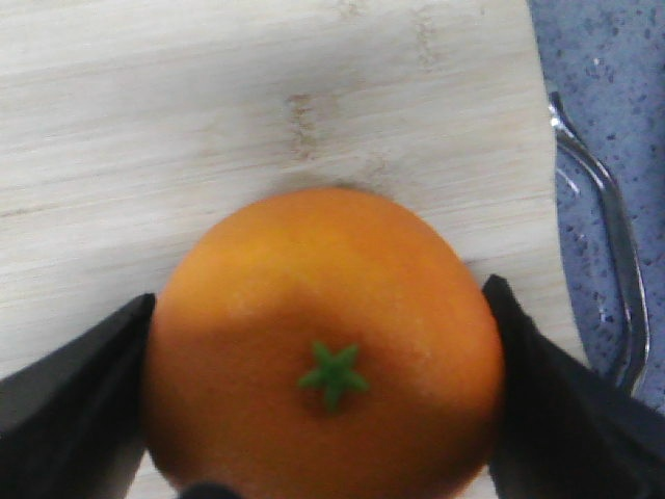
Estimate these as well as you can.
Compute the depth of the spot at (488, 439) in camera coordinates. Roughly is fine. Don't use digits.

nine centimetres

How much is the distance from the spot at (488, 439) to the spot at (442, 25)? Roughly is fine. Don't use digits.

eleven centimetres

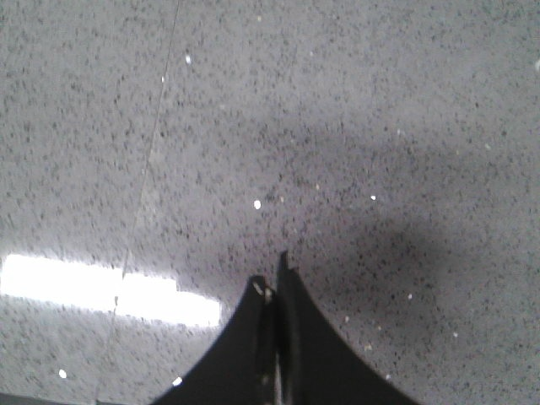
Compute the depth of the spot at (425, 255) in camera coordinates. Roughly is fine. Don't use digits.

twenty-eight centimetres

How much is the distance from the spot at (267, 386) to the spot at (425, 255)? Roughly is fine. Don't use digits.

twenty-three centimetres

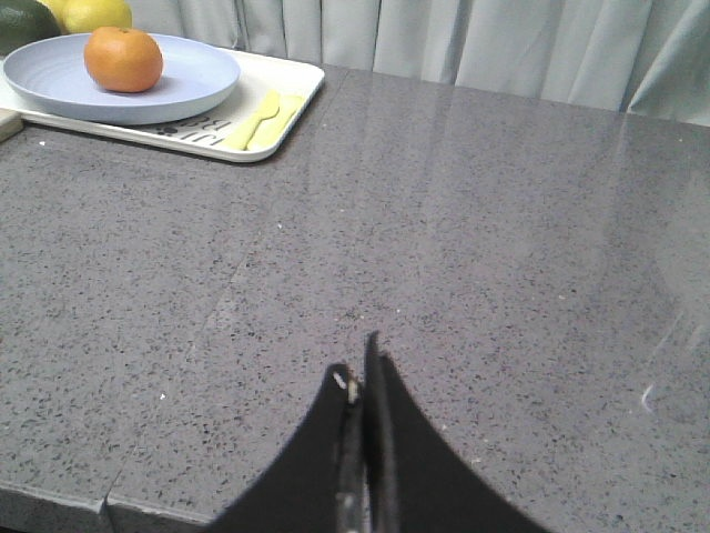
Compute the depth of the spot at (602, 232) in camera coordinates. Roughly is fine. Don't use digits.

forty-seven centimetres

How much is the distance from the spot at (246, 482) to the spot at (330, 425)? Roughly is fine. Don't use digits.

nineteen centimetres

